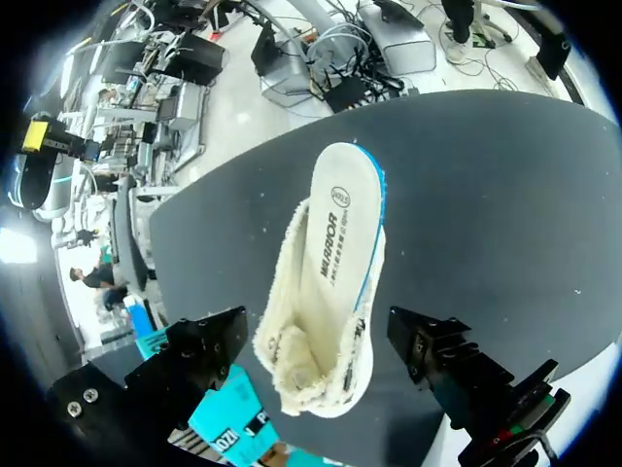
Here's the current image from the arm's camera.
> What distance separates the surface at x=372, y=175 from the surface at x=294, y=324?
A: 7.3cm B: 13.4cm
B
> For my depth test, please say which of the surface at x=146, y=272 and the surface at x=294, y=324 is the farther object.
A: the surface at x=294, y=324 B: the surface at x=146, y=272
B
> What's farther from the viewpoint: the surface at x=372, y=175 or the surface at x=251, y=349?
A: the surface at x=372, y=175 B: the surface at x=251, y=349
B
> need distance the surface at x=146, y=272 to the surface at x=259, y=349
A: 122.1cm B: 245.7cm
A
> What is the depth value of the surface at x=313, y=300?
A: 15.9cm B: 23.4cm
A
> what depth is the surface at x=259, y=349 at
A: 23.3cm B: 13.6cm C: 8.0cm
B
